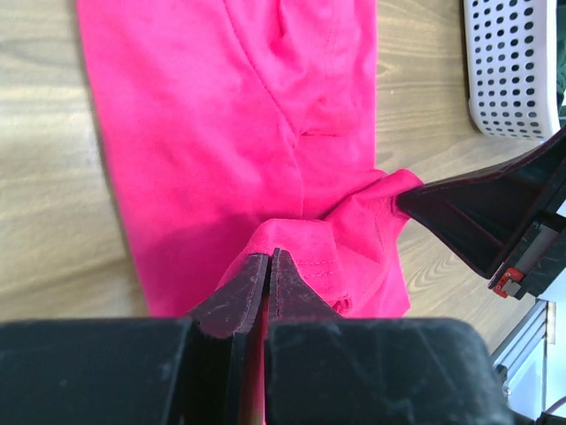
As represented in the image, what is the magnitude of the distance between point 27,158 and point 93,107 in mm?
36

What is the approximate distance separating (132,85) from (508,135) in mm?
391

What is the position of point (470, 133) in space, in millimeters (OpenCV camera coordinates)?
(218, -99, 403)

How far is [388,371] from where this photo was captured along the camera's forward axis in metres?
0.031

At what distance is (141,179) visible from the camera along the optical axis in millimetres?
173

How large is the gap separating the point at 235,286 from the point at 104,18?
139 millimetres

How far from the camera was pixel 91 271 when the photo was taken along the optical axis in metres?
0.164

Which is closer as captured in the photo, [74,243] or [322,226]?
[74,243]

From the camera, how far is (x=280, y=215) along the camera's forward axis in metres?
0.213

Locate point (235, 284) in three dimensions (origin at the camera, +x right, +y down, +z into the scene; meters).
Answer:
(-0.014, 0.019, 0.100)

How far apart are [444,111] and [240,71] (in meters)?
0.255

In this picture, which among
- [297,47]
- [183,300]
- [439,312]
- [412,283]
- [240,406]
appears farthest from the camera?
[439,312]

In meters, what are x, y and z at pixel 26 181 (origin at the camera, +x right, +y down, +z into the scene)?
(-0.110, -0.015, 0.145)

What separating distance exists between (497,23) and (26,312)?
1.418ft

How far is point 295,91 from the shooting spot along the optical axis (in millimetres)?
210

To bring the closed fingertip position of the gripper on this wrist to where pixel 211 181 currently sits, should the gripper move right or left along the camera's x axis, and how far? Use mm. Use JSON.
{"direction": "left", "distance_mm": 35}

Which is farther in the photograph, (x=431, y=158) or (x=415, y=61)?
(x=431, y=158)

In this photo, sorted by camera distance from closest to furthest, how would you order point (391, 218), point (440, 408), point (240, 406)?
1. point (440, 408)
2. point (240, 406)
3. point (391, 218)

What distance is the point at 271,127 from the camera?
0.203m

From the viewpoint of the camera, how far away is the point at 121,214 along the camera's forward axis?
0.555ft

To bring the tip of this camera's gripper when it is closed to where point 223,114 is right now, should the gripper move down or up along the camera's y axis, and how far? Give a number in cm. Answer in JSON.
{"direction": "up", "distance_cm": 7.3}

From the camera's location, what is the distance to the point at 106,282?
6.62 inches

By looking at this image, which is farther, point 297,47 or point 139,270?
point 297,47

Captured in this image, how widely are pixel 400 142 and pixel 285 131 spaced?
0.493 feet

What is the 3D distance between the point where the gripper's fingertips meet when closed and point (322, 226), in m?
0.055

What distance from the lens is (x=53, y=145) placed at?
0.491 feet

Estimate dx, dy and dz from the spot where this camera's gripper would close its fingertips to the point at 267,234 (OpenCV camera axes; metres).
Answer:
(-0.003, -0.008, 0.020)
